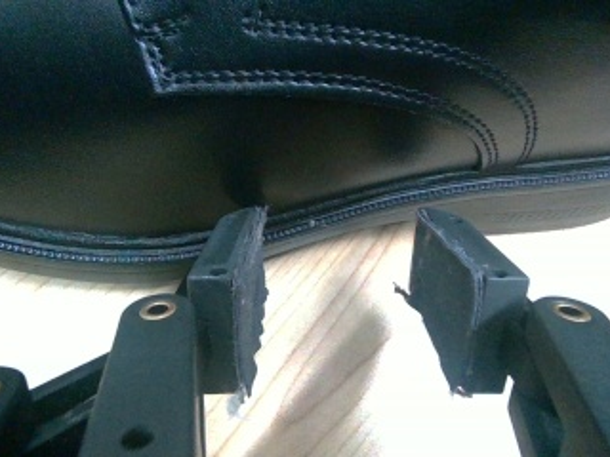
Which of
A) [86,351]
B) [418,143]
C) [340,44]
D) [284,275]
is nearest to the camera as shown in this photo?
[340,44]

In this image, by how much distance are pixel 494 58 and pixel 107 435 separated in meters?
0.107

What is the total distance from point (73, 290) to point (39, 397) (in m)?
0.076

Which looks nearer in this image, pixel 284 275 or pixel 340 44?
pixel 340 44

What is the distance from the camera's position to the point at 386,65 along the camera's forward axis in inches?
3.29

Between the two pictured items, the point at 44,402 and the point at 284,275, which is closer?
the point at 44,402

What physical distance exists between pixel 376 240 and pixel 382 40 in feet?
0.295

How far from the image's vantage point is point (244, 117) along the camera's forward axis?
0.097m

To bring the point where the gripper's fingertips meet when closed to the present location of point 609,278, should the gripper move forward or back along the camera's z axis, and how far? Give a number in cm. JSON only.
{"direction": "forward", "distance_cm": 5.5}

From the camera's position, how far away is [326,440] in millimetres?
127

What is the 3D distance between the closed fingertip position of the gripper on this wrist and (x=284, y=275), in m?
0.040

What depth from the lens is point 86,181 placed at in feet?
0.338

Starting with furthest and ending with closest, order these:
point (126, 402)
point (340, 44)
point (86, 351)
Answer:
point (86, 351) → point (340, 44) → point (126, 402)

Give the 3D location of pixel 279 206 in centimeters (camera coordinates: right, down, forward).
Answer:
(-0.7, -0.6, 10.8)

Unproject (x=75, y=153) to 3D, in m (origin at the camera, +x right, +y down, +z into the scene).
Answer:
(-0.054, -0.018, 0.097)

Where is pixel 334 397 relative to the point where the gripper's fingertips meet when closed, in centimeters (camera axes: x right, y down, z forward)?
(0.1, 4.7, 1.9)

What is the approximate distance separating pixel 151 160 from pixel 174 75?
23 mm

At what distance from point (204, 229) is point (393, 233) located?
8.2 centimetres

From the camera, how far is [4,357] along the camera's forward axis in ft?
0.394

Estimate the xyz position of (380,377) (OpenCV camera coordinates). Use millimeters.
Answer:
(25, 50, 137)

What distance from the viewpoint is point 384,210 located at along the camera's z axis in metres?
0.122

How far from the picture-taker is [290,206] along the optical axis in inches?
4.30

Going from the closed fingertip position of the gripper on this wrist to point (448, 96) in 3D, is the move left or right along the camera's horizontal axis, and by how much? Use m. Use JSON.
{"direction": "right", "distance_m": 0.028}

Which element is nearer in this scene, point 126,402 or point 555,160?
point 126,402

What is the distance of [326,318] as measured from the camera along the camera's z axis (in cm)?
14.4

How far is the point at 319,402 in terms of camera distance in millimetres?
131

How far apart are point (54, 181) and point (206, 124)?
43mm
